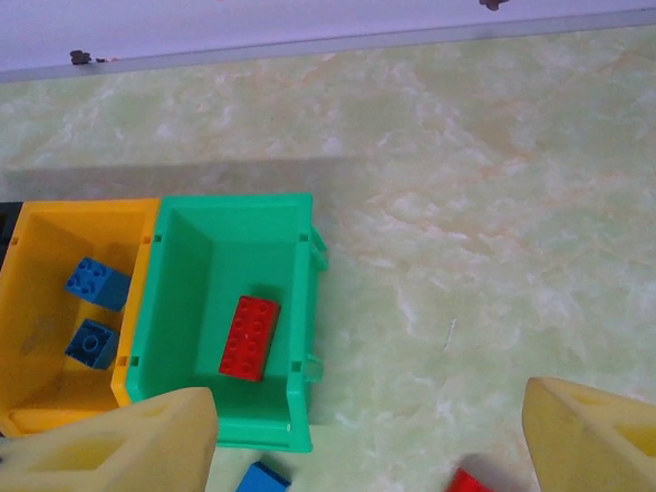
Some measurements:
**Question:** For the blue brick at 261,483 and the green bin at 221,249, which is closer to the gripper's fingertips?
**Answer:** the blue brick

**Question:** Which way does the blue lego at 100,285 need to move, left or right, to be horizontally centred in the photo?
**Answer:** right

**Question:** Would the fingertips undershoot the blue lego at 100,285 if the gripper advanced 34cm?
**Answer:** no

